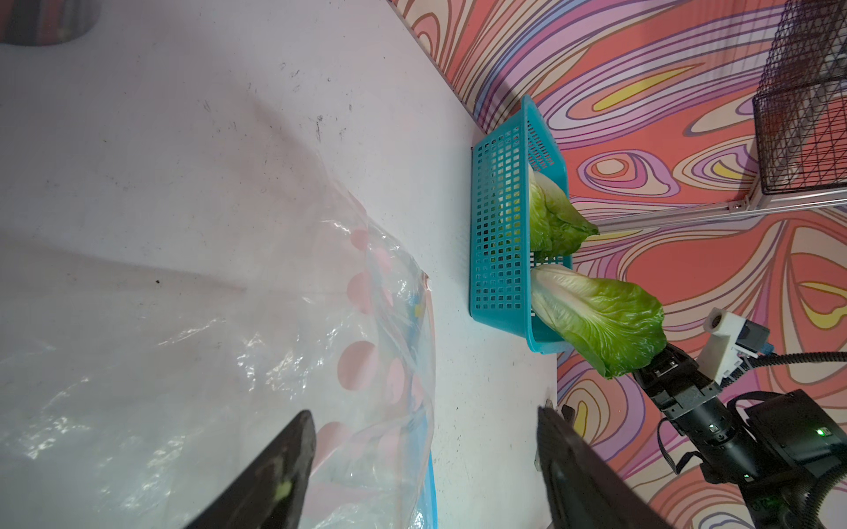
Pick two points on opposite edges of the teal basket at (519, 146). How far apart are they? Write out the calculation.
Actual span ≈ 30.2 cm
Edges: (514, 115), (521, 336)
Span in pixels = √((521 - 514)² + (336 - 115)²) = 221 px
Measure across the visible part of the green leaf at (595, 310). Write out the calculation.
Actual span ≈ 10.7 cm
Edges: (568, 341), (623, 281)
Span in pixels = √((623 - 568)² + (341 - 281)²) = 81 px
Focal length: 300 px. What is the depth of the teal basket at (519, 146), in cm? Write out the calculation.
Distance = focal length × actual span / span in pixels = 300 × 30.2 / 221 = 41.0 cm
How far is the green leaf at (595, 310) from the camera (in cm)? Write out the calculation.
Distance = focal length × actual span / span in pixels = 300 × 10.7 / 81 = 39.6 cm
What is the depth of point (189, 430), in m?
0.179
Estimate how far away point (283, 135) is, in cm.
24.3
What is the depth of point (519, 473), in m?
0.556
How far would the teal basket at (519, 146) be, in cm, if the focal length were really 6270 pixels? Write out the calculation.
Distance = focal length × actual span / span in pixels = 6270 × 30.2 / 221 = 856.8 cm
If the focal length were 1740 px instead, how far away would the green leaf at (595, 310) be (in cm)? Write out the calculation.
Distance = focal length × actual span / span in pixels = 1740 × 10.7 / 81 = 229.9 cm
